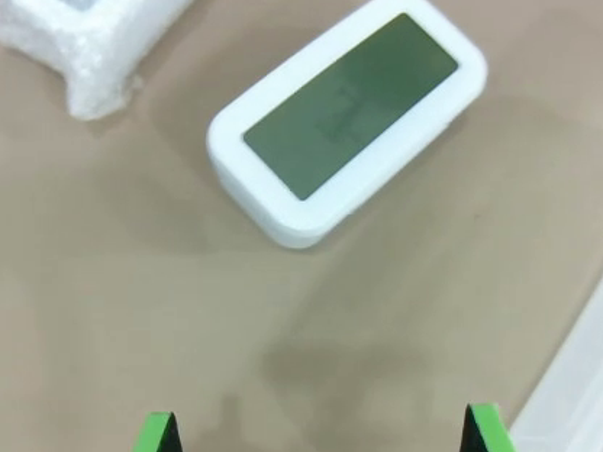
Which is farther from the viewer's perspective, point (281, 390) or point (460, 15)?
point (460, 15)

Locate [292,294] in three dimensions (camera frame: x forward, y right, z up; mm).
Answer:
(261, -5, -34)

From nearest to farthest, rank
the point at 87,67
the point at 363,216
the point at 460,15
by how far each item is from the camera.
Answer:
the point at 87,67
the point at 363,216
the point at 460,15

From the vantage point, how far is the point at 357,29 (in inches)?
9.63

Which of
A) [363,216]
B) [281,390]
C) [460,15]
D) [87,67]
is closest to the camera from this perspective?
[87,67]

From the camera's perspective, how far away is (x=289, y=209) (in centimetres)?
22.1

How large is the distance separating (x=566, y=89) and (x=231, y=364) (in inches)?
10.43

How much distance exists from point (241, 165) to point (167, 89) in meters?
0.086

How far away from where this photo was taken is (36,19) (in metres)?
0.223

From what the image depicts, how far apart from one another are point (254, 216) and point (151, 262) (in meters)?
0.058

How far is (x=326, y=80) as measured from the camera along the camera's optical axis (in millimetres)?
237

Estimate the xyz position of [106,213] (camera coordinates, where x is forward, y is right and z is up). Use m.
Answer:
(0.259, -0.100, 0.008)

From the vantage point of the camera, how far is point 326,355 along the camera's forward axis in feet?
0.839

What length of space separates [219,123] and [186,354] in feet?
0.366

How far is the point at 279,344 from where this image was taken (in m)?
0.255

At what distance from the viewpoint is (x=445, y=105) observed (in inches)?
9.45

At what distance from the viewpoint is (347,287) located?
0.866 feet

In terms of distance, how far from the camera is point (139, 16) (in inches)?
9.26

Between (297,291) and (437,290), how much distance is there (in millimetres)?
73

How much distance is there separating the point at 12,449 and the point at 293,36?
0.274 metres

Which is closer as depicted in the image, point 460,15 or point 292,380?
point 292,380

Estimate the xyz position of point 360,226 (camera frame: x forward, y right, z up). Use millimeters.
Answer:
(271, 30, 0)

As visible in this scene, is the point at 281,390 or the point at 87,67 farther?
the point at 281,390
